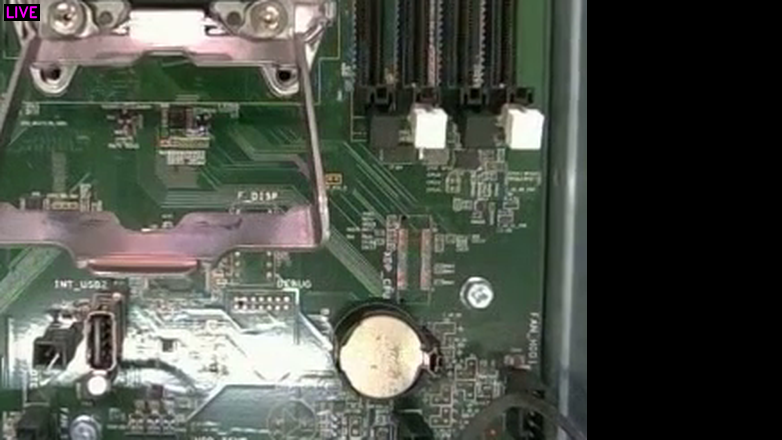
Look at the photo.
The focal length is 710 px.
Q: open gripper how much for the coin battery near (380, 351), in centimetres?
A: About 2.2cm
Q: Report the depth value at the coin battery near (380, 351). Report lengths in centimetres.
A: About 16.6cm
